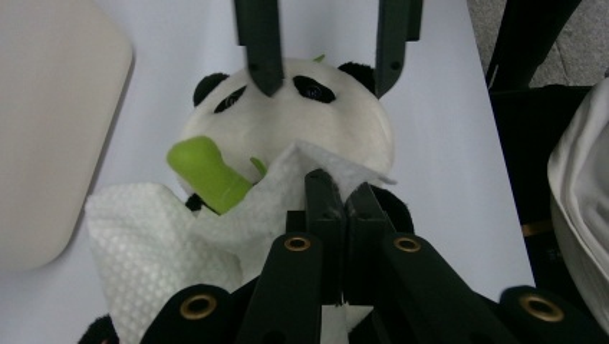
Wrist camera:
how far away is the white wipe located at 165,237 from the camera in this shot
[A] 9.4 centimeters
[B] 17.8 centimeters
[A] 9.4 centimeters
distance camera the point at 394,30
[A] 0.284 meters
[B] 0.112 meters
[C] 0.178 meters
[B] 0.112 meters
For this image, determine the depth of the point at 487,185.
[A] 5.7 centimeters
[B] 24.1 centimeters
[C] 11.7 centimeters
[B] 24.1 centimeters
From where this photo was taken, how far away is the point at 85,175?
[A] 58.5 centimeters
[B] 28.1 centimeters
[B] 28.1 centimeters
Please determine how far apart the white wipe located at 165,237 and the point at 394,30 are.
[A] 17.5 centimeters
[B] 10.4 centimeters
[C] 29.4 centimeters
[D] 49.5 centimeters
[B] 10.4 centimeters
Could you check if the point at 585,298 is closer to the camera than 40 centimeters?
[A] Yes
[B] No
[A] Yes
